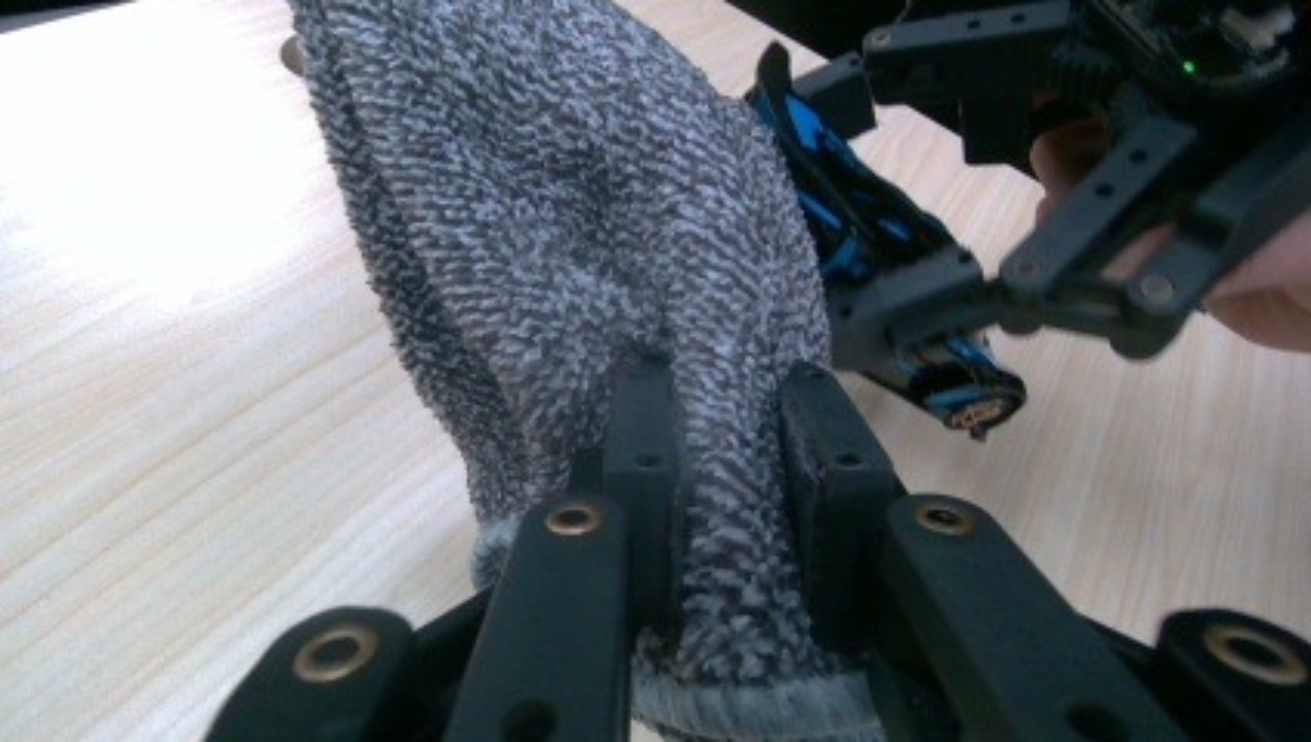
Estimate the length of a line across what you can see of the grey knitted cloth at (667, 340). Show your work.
Real size: about 7.8 cm
Endpoints: (439, 417), (820, 290)
Apparent size = sqrt((820 - 439)^2 + (417 - 290)^2) = 402 px
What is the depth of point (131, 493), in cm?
19.7
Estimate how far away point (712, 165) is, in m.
0.11
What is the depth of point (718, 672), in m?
0.08
